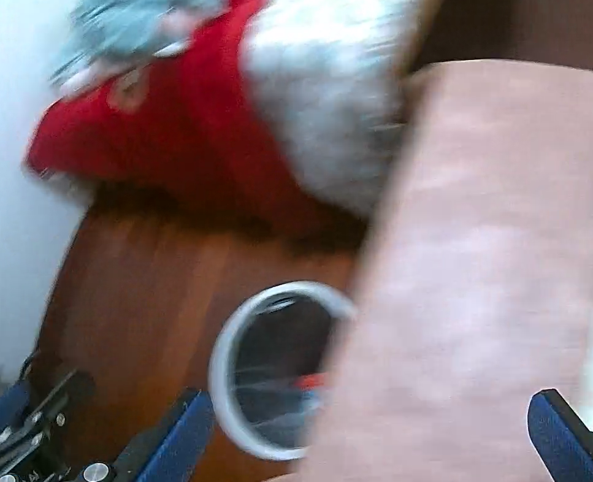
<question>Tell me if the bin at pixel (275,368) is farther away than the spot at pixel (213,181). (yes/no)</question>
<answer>no</answer>
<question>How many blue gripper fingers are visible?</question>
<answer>There are two blue gripper fingers.</answer>
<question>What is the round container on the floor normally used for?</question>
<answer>It is normally used for holding rubbish.</answer>
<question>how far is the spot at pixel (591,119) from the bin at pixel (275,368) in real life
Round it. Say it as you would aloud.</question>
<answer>sixty centimetres</answer>
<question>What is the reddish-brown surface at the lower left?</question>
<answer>A wooden floor</answer>
